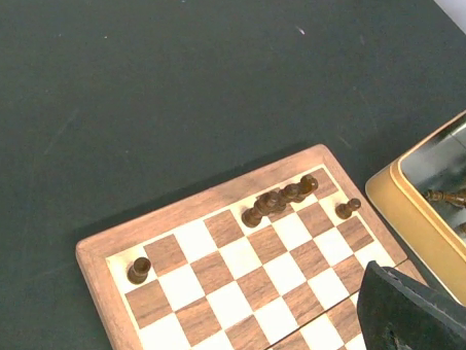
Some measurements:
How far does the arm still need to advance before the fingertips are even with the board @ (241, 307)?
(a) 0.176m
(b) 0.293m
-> a
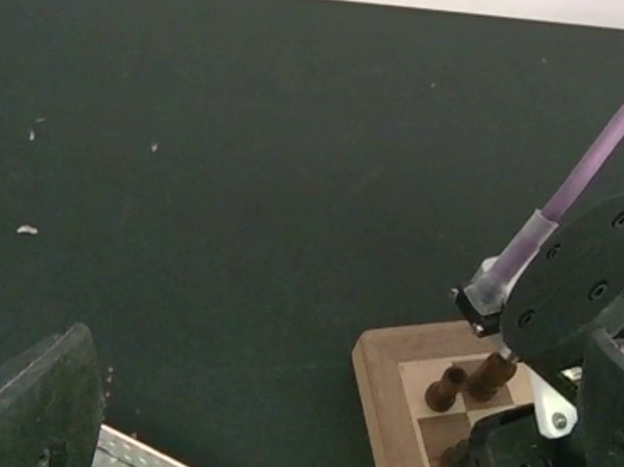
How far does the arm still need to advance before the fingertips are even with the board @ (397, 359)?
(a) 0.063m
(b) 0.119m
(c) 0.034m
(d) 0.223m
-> d
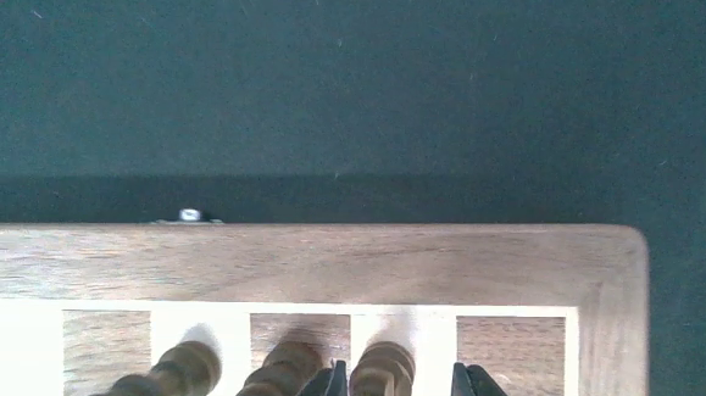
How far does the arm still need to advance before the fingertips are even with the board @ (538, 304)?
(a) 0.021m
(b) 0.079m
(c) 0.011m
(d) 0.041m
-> d
